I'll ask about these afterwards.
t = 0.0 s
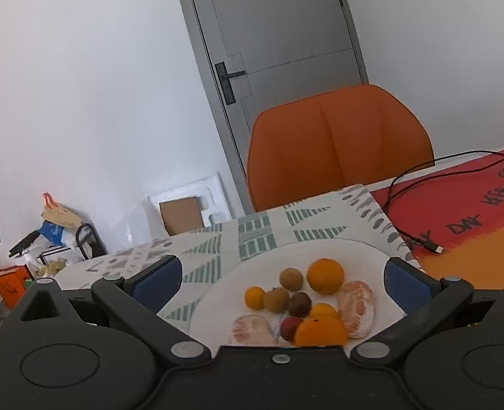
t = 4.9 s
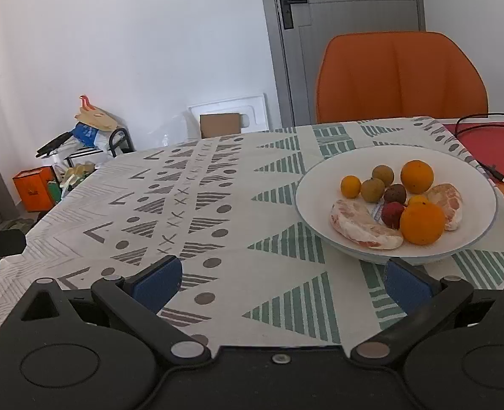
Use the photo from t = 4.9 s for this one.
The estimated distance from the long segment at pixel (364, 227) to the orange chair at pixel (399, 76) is 2.1 feet.
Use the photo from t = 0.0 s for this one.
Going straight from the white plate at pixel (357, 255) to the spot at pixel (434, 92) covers 3.2 feet.
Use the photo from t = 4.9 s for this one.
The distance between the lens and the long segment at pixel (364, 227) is 0.9 feet.
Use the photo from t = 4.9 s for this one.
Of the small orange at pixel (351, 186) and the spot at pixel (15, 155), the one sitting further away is the spot at pixel (15, 155).
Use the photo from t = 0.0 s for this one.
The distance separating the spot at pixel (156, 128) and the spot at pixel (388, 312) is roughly 5.5 feet.
